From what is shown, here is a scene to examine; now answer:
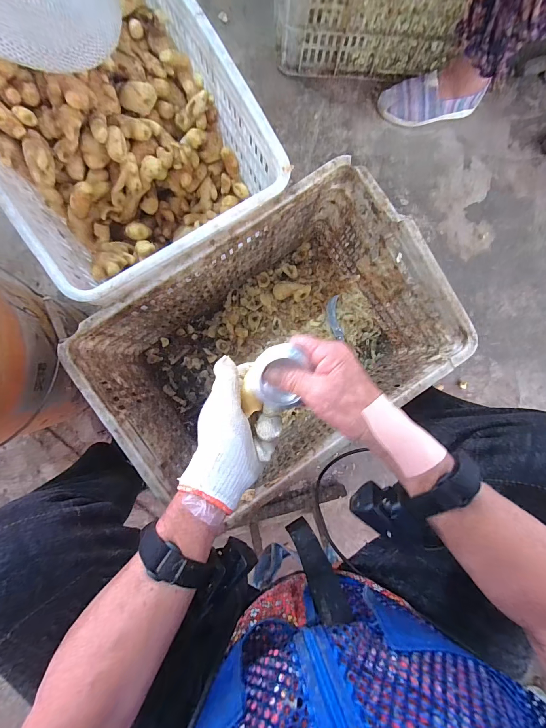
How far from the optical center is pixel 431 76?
68.8 centimetres

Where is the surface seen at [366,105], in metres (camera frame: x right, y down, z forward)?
(0.225, -0.619, 0.748)

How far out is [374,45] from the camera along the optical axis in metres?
0.677

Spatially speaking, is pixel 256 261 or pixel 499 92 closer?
pixel 256 261

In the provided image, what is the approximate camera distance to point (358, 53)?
694 millimetres

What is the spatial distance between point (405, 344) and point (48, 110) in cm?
72.1

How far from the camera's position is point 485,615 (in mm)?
307

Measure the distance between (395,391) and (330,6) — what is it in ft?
2.446

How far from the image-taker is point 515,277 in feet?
2.525

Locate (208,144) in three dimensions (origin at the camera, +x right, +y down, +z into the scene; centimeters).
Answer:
(-11.6, -39.3, 55.8)

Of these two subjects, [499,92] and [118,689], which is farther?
[499,92]

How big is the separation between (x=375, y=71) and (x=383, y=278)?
1.840ft

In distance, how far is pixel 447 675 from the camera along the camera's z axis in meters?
0.218

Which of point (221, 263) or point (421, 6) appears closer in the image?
point (221, 263)

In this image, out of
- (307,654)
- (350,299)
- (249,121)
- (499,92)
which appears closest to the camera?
(307,654)

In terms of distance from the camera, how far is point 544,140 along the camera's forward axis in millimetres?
776

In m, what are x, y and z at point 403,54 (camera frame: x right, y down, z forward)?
(0.291, -0.689, 0.696)

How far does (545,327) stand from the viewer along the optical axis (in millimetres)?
787

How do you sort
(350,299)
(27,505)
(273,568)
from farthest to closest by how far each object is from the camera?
(350,299) > (273,568) > (27,505)

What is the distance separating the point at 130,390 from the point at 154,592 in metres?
0.354

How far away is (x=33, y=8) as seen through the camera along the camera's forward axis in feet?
1.270

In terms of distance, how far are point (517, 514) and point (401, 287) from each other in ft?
1.283

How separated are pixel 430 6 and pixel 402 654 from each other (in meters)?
0.988
